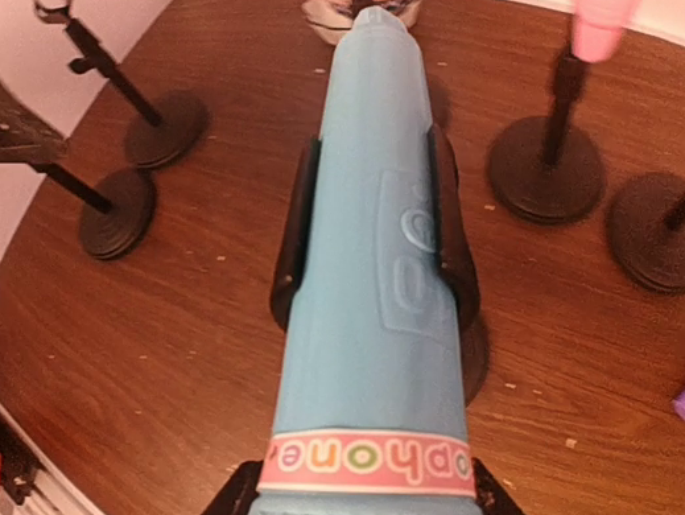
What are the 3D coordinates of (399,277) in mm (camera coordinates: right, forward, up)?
(11, 90, -4)

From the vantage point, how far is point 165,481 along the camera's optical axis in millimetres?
353

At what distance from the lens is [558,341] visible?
0.317 metres

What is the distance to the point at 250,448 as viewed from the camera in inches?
13.67

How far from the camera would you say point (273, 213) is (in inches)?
16.64

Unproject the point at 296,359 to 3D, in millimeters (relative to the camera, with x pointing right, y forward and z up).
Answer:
(-9, 88, -21)

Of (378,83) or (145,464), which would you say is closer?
(378,83)

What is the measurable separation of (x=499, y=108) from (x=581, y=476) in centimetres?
33.6

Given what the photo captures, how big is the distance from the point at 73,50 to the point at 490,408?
0.742m

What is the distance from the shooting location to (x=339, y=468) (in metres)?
0.070

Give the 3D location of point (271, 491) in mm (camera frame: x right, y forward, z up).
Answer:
(-13, 71, -41)

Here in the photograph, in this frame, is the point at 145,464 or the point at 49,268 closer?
the point at 145,464

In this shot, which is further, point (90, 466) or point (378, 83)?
point (90, 466)

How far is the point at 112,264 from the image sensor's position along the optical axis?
1.493 ft

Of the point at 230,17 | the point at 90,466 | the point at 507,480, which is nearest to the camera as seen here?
the point at 507,480

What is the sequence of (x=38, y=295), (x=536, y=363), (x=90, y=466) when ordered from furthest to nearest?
(x=38, y=295)
(x=90, y=466)
(x=536, y=363)

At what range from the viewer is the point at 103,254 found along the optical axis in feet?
1.467

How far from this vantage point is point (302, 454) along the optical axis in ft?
0.241

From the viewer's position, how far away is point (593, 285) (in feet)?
1.062

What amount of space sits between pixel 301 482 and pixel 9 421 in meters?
0.556

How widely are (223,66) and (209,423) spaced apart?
0.423m

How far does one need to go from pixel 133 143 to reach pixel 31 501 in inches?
17.57

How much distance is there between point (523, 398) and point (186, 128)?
1.432 feet
